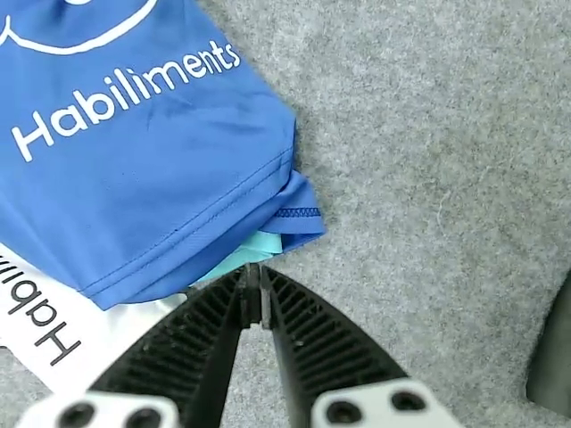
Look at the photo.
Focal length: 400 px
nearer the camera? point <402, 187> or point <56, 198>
point <56, 198>
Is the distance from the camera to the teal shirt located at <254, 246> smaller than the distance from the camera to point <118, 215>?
no
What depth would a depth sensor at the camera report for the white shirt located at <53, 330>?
22.8 cm
